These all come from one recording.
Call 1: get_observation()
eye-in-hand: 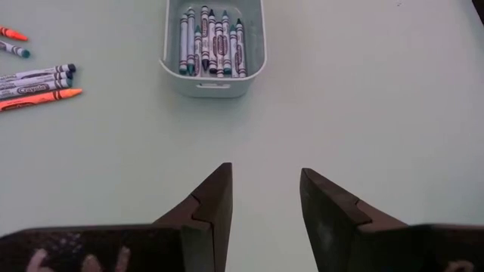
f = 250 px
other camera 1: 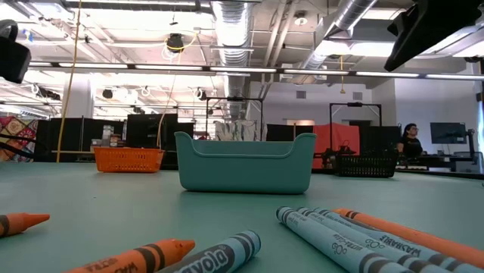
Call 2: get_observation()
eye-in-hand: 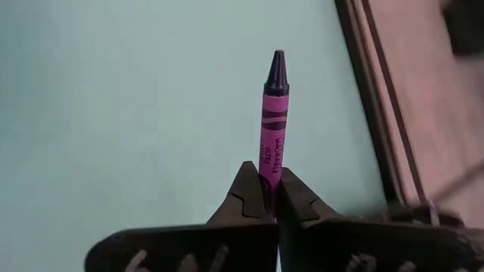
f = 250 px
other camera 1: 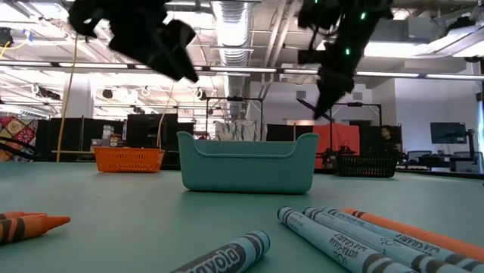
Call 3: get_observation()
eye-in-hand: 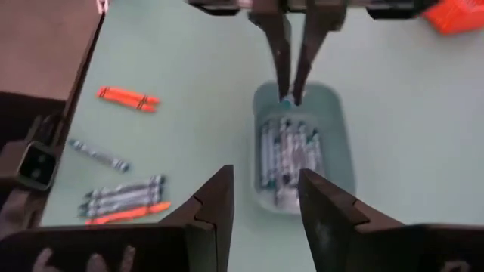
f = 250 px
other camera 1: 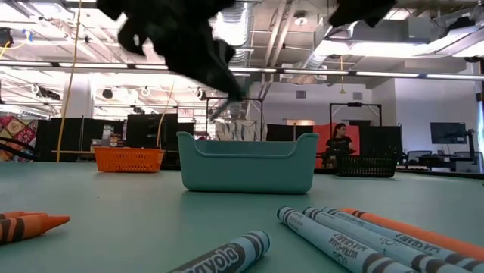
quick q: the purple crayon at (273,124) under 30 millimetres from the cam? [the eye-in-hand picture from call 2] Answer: Nope.
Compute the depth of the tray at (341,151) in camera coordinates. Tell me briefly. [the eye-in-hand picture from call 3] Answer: About 269 millimetres from the camera.
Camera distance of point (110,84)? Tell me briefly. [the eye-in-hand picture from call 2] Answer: 198 millimetres or so.
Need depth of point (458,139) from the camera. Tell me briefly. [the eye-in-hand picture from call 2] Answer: The camera is 1830 millimetres from point (458,139).
